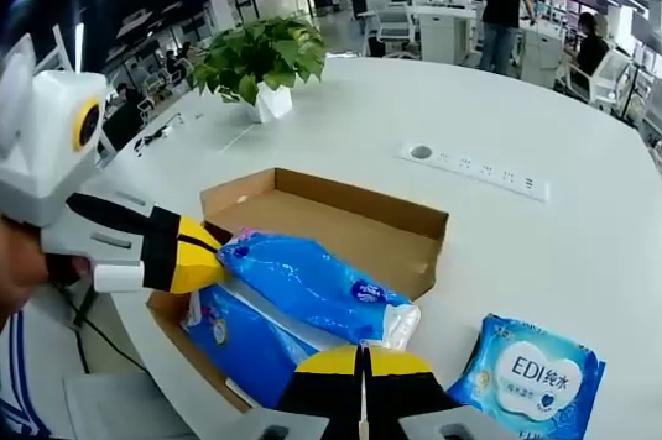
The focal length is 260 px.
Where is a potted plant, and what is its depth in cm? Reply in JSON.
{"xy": [254, 62], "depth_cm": 48.0}
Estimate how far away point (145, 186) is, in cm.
61.4
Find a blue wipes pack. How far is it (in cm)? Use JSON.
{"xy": [322, 292], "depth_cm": 13.4}
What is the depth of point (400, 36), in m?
2.450
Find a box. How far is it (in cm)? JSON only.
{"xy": [389, 236], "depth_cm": 33.3}
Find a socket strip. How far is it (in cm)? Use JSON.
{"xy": [504, 177], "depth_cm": 41.0}
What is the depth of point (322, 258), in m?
0.145
